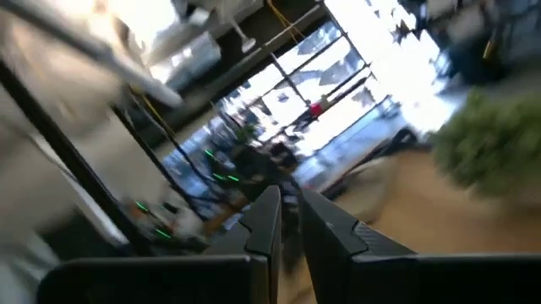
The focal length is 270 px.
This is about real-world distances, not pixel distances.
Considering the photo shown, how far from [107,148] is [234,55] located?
214.5 cm

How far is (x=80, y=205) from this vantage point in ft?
9.985

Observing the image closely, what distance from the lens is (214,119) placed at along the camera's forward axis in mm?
3975

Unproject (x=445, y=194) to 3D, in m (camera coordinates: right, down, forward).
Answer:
(0.300, 0.074, 0.459)

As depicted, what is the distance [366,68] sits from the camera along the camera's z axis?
4172 mm

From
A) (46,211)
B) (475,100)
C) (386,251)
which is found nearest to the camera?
(386,251)

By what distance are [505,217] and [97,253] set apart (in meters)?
3.629

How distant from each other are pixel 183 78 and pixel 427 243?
3.974 metres

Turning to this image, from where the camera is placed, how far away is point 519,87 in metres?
2.574

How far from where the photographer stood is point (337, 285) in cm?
6.9

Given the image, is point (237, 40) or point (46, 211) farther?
point (237, 40)

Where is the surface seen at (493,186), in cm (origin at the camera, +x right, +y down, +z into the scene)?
(25.9, 4.1, 31.2)

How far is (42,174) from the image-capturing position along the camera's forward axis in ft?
9.837

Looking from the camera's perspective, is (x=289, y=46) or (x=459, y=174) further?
(x=289, y=46)

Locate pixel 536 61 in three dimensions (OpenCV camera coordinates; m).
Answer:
(2.765, -0.919, 2.809)

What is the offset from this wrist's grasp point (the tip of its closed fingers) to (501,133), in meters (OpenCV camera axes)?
(0.245, -0.038, 0.187)

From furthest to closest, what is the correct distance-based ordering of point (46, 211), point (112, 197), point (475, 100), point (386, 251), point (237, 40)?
point (237, 40) → point (46, 211) → point (112, 197) → point (475, 100) → point (386, 251)

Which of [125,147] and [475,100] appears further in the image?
[125,147]

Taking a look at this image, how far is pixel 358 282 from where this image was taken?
2.26 inches

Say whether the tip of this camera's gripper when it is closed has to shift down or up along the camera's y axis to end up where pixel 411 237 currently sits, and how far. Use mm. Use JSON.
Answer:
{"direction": "down", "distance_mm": 117}

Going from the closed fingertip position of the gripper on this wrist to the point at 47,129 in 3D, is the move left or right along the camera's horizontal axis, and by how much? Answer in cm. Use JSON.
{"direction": "left", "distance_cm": 54.8}

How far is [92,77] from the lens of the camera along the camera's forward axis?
293.4cm

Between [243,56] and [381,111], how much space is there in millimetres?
2249

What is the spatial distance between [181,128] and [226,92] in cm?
83.4

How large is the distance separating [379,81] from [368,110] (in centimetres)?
46.7

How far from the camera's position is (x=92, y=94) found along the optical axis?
9.852 ft

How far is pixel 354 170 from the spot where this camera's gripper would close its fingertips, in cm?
75.9
